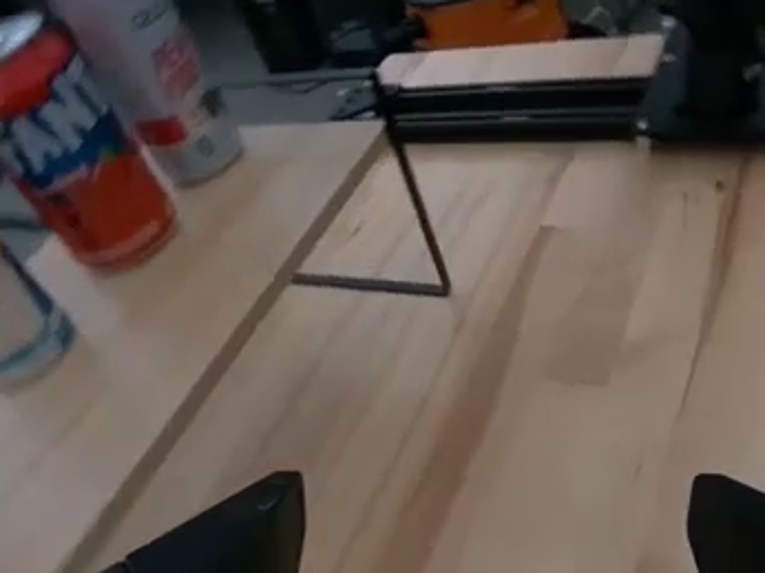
Query: Across and up/down, how far is the red can from where the TCP is pointing?
(1) left by 204mm; down by 67mm
(2) right by 204mm; down by 67mm
(3) left by 204mm; up by 67mm
(4) right by 204mm; up by 67mm
Result: (3)
Query: Moving forward 600mm along where it's aimed, does the hand stay short of the red can?
(1) Yes
(2) No
Result: (2)
